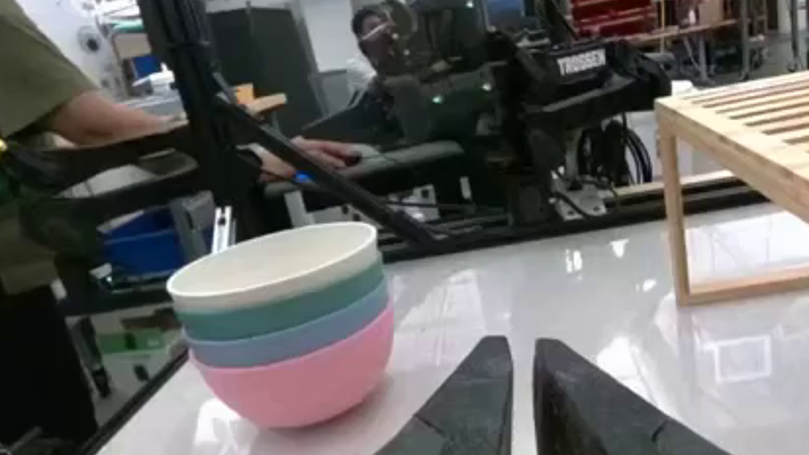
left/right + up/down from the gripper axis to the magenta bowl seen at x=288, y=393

0.125 meters left, 0.175 meters down.

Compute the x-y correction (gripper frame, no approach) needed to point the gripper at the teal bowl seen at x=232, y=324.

0.155 meters left, 0.123 meters down.

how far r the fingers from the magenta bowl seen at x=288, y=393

0.339 meters.

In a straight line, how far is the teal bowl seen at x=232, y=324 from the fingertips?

0.326 meters.

